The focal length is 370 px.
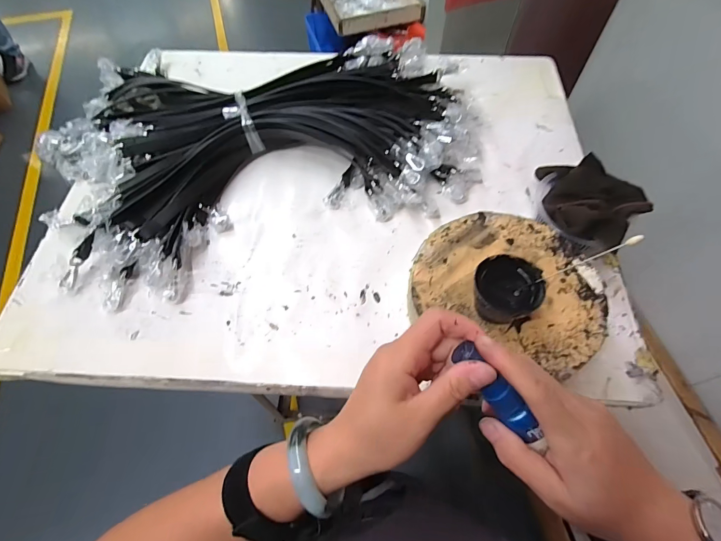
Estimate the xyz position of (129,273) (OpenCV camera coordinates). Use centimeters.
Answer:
(-28.4, 0.4, 46.3)

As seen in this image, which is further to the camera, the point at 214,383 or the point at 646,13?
the point at 646,13

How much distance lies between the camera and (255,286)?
0.46 m

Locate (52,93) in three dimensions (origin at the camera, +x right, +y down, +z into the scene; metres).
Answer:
(-1.743, -1.001, 2.152)

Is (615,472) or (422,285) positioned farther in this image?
(422,285)

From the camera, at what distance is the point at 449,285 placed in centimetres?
39.5

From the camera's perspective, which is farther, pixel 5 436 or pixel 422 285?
pixel 5 436

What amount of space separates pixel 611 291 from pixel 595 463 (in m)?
0.30

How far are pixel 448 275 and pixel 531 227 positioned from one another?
0.387 feet

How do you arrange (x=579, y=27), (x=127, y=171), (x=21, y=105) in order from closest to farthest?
(x=127, y=171) → (x=579, y=27) → (x=21, y=105)

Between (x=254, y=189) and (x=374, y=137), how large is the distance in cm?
18.6

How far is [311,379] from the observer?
41.0 cm

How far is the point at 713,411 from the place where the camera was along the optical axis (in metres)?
0.75

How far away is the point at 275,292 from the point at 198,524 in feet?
0.80

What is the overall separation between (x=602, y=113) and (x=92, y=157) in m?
1.04

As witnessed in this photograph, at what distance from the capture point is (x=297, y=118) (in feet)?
1.69

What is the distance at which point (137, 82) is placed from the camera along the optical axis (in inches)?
24.26

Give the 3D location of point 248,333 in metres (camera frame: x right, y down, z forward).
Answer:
(-0.129, 0.073, 0.431)

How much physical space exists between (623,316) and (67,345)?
652 millimetres

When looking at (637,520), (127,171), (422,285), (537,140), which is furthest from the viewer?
(537,140)

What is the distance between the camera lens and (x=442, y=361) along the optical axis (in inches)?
9.80

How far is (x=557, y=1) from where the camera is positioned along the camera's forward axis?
121.6 cm

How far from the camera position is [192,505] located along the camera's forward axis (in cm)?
27.7
